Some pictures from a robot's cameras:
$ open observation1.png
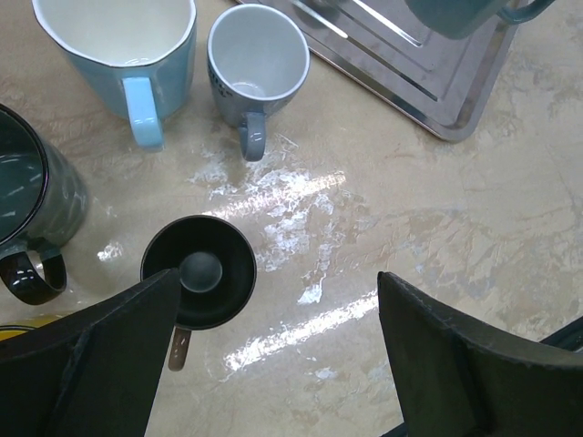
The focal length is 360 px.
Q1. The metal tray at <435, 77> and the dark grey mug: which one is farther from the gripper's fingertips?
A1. the metal tray

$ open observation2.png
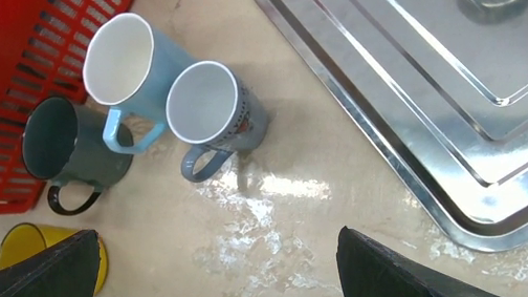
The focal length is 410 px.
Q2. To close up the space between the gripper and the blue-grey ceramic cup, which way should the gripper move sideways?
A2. left

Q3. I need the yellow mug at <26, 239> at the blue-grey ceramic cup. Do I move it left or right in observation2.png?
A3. right

